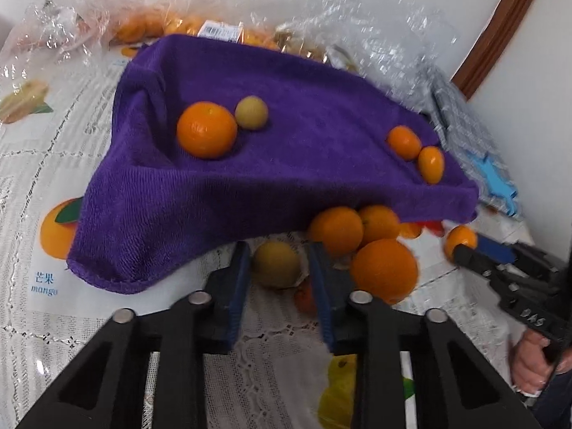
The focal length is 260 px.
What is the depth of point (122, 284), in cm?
9.2
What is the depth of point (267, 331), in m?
0.112
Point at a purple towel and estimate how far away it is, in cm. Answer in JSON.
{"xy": [157, 206], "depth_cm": 10.3}
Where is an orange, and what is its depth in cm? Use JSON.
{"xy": [205, 127], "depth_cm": 15.1}
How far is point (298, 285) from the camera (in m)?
0.134
